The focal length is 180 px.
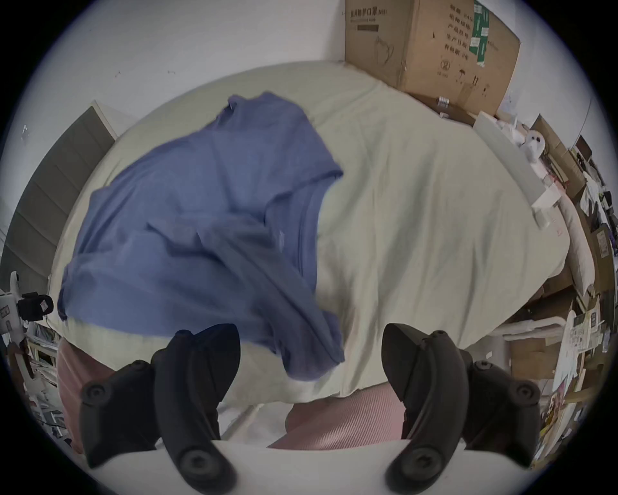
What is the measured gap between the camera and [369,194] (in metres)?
0.195

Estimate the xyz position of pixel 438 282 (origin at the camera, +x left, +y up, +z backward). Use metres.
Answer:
(-0.128, -0.034, -0.149)

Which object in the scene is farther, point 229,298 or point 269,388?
point 229,298

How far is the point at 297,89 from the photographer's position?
0.354 m

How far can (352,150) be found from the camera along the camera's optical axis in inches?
9.00

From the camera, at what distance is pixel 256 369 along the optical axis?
131 mm

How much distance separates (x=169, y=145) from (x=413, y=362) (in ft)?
1.625

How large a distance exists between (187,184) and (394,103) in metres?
0.462

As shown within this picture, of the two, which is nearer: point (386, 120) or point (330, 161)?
point (330, 161)

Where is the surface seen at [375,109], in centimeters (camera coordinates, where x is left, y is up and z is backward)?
(-13.8, 28.6, -29.1)

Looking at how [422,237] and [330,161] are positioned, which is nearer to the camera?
[422,237]

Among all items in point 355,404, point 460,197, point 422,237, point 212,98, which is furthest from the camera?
point 212,98

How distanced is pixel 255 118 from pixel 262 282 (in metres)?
0.283

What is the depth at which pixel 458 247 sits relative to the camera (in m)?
0.162

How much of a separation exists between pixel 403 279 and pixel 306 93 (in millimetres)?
447

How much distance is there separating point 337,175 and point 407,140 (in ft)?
0.537

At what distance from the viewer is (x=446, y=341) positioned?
67mm

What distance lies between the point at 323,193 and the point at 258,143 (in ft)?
0.436

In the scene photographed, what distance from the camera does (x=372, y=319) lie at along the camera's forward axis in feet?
0.466

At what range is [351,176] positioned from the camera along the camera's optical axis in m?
0.207

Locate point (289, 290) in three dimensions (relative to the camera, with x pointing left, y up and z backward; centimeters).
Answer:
(1.9, -4.3, -17.8)

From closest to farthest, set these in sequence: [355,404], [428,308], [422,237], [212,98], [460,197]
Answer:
[355,404]
[428,308]
[422,237]
[460,197]
[212,98]

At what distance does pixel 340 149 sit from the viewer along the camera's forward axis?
0.756 feet
